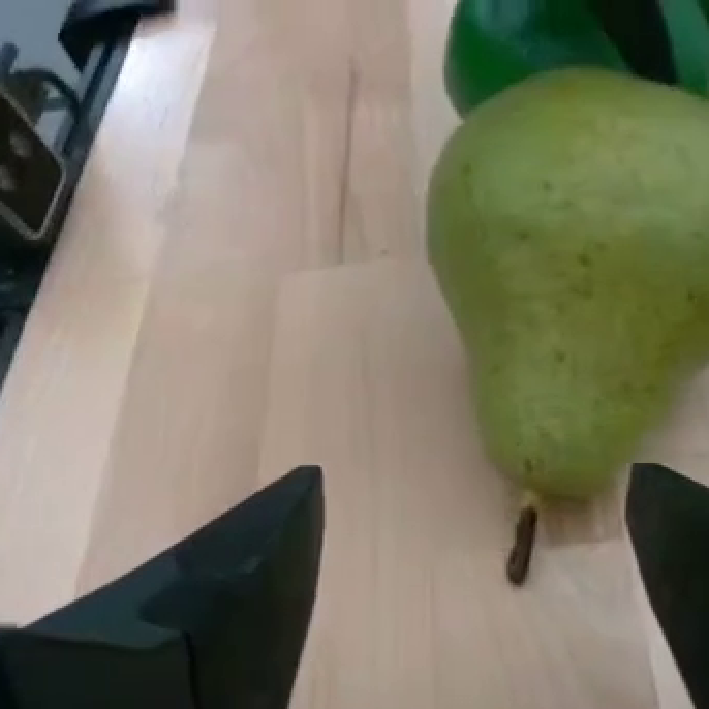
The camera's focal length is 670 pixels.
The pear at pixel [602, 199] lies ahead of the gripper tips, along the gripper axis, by 3.8 centimetres.
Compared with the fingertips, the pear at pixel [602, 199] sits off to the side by 2.7 centimetres right.
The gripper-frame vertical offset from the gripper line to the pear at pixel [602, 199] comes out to 4.2 centimetres up.
